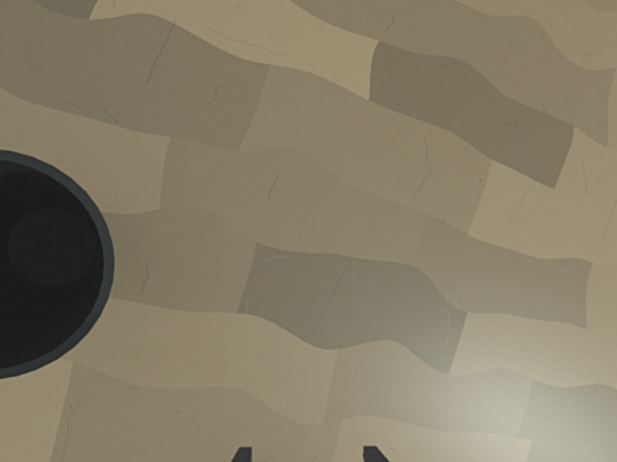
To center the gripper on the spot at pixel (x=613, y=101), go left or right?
Right

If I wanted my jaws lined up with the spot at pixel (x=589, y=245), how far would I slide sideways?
Right 221 mm

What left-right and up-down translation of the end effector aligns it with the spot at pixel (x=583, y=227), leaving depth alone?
Right 216 mm and up 55 mm

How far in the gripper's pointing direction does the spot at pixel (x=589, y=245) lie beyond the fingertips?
195 mm

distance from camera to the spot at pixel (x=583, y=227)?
349 mm

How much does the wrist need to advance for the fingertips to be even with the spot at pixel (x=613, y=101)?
212 mm

